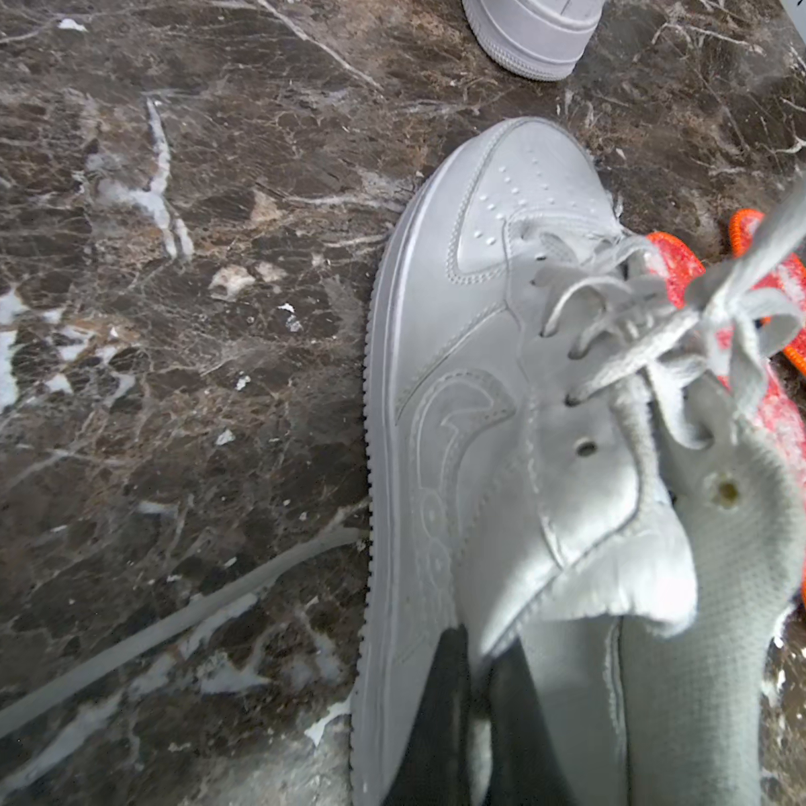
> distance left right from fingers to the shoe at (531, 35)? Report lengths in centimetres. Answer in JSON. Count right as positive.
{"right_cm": 3.6}
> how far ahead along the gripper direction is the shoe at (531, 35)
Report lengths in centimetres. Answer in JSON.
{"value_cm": 25.4}
